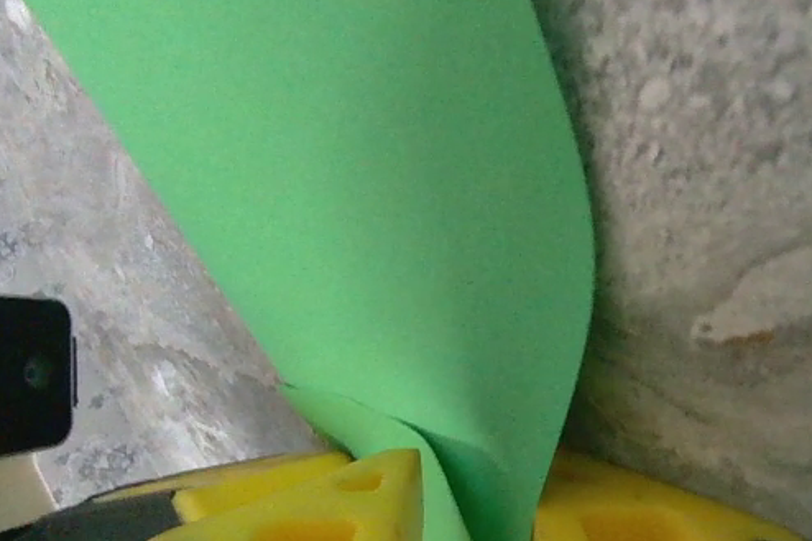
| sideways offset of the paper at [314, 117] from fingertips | 2.1 cm left |
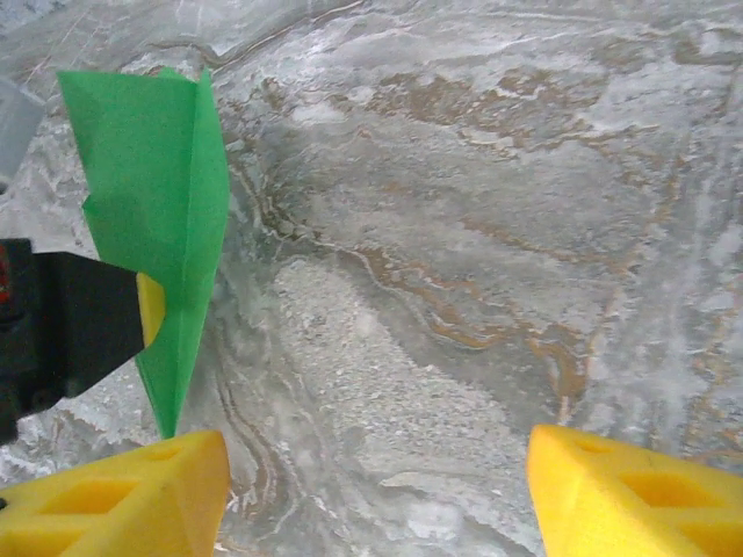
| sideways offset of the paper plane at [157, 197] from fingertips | 11.1 cm left |
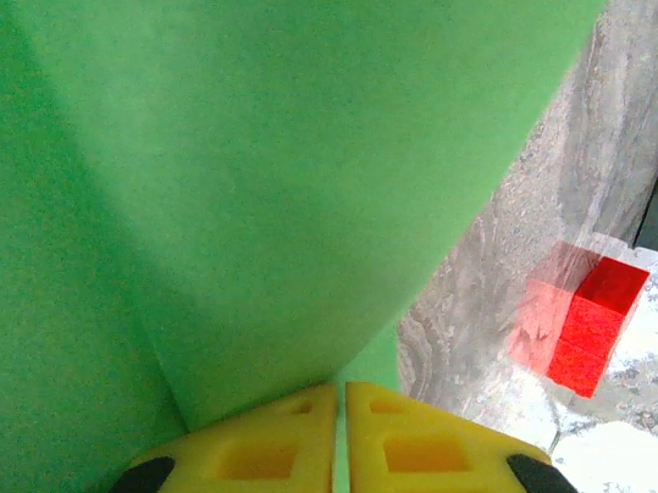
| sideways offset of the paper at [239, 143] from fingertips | 1.2 cm left |
